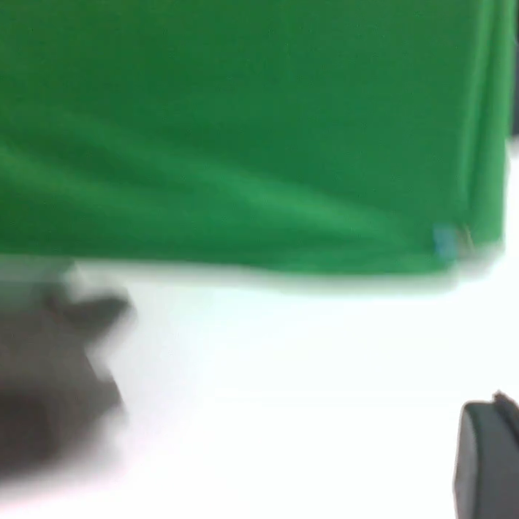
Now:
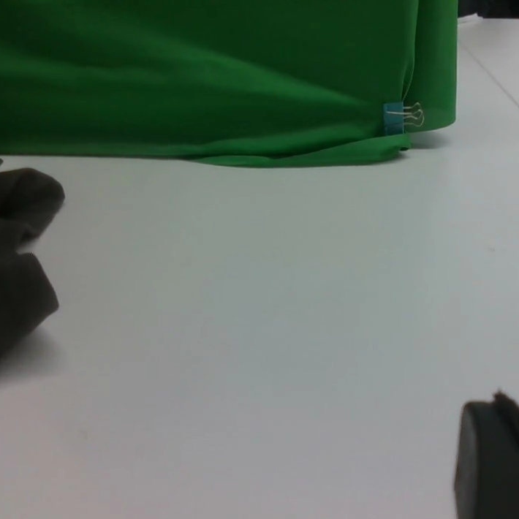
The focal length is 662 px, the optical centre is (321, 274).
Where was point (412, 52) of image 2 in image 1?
[461, 179]
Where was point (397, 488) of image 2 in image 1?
out of view
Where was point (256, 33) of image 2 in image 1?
[315, 159]
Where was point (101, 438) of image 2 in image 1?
out of view
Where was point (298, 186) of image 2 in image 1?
[349, 299]
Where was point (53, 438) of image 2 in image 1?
out of view
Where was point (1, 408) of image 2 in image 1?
[65, 514]
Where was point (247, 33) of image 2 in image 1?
[307, 159]
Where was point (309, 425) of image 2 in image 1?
out of view
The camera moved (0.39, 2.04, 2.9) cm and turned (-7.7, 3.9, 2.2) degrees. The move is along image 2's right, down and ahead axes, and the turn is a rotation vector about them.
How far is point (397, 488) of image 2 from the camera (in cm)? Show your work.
Match in image 1: out of view, so can't triangulate
Depth ≈ 32.0 cm
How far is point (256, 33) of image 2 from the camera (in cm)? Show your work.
Match in image 1: (315, 159)
Lens distortion: small
Corrected for the turn = (315, 159) rotated by (7.7, -3.9, -2.2) degrees = (262, 65)
Parallax in y = 65 - 33 = 32 px
Pixels from centre = 65 - 274 = -209 px
Depth = (focal length · move down - pixels from centre · move ahead) / parallax = (662 · 2.04 - (-209) · 2.9) / 32 = (1350.48 - (-606.1)) / 32 = 1956.58 / 32 = 61.1 cm
